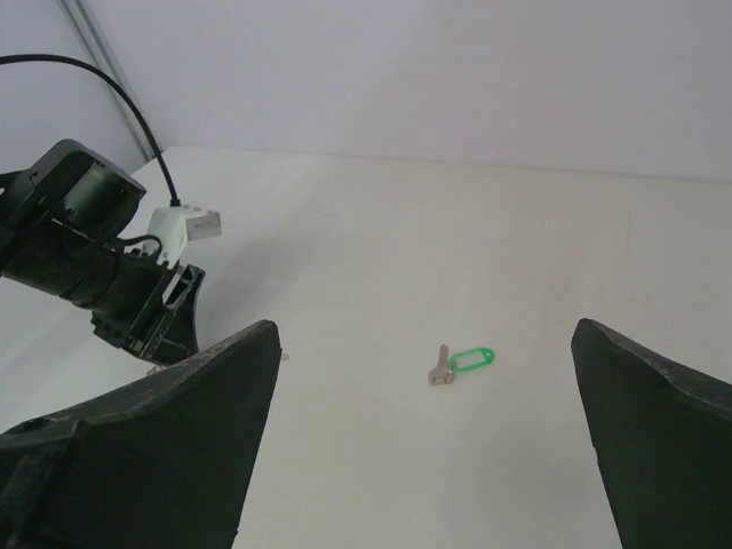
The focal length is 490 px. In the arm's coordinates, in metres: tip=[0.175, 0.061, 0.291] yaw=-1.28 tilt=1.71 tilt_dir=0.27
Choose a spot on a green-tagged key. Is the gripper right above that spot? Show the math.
Green-tagged key: pixel (461, 361)
Going straight down, the gripper lands: below the picture
Gap right in the picture ≈ 0.000 m
Gap up in the picture ≈ 0.211 m
Picture right, in the arm's axes = (cos(yaw), sin(yaw)) = (cos(-1.28), sin(-1.28)) = (0.287, -0.958)
Picture up, in the arm's axes = (-sin(yaw), cos(yaw)) = (0.958, 0.287)
Move = gap right * picture right + gap up * picture up = 0.000 * (0.287, -0.958) + 0.211 * (0.958, 0.287) = (0.202, 0.061) m
New position = tip + move = (0.175, 0.061) + (0.202, 0.061) = (0.377, 0.122) m
Length of the move = sqrt(0.202^2 + 0.061^2) = 0.211 m
Lined up (within 0.02 m)? 0.211 >= 0.02, so no
